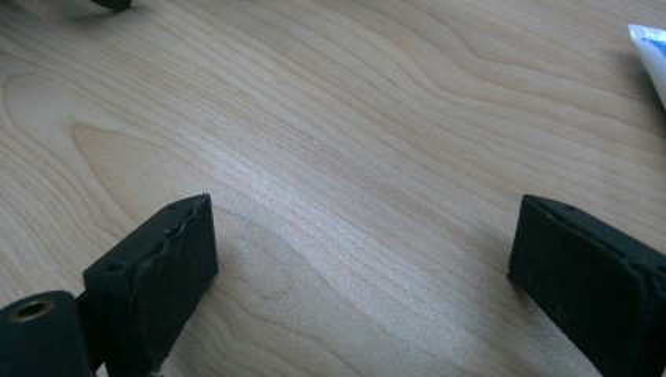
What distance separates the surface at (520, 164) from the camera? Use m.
Along the camera's viewing axis, the surface at (520, 164) is 0.115 m out.
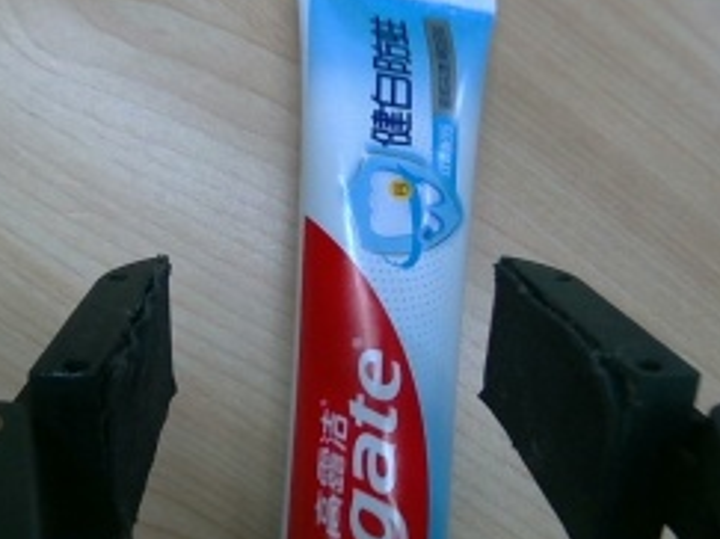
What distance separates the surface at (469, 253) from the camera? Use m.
Along the camera's viewing axis, the surface at (469, 253) is 0.186 m out.
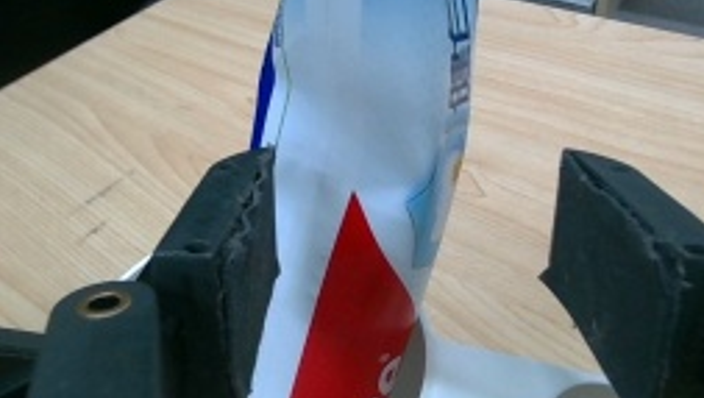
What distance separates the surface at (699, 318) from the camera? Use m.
Along the camera's viewing axis, the surface at (699, 318) is 0.068 m out.
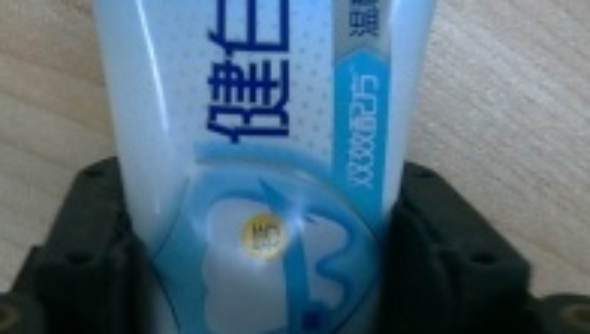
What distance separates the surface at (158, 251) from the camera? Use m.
Along the camera's viewing axis, the surface at (158, 251) is 0.072 m out.
